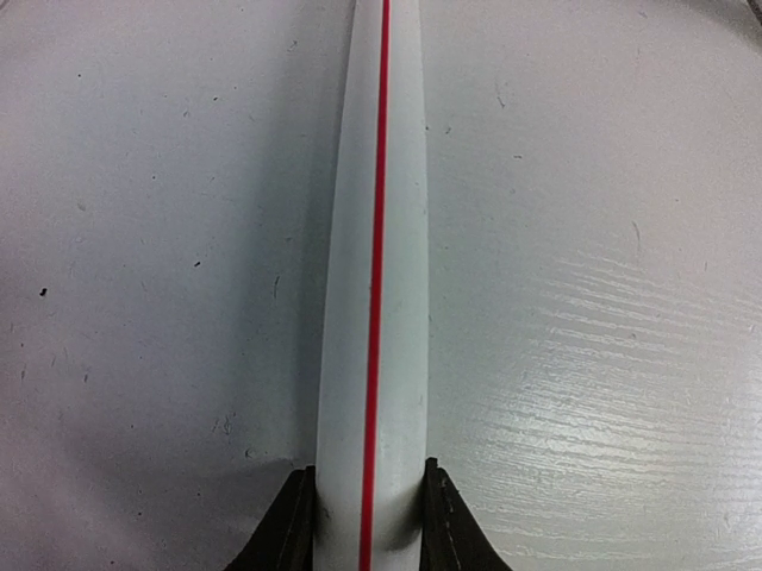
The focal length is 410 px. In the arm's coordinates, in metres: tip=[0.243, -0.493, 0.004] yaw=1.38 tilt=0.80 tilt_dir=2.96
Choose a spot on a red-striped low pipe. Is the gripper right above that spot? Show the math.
Red-striped low pipe: at (372, 262)
Spot straight below the gripper: (372, 481)
Error right in the picture ≈ 0.000 m
Error up in the picture ≈ 0.057 m
Picture right, in the arm's axes = (cos(yaw), sin(yaw)) = (cos(1.38), sin(1.38)) = (0.190, 0.982)
Picture up, in the arm's axes = (-sin(yaw), cos(yaw)) = (-0.982, 0.190)
Move = error right × picture right + error up × picture up = 0.000 × (0.190, 0.982) + 0.057 × (-0.982, 0.190) = (-0.056, 0.011) m
Target = tip + move = (0.243, -0.493) + (-0.056, 0.011) = (0.187, -0.482) m
Distance to move = √((-0.056)² + 0.011²) = 0.057 m
Lined up (within 0.02 m)? 0.057 ≥ 0.02, so no
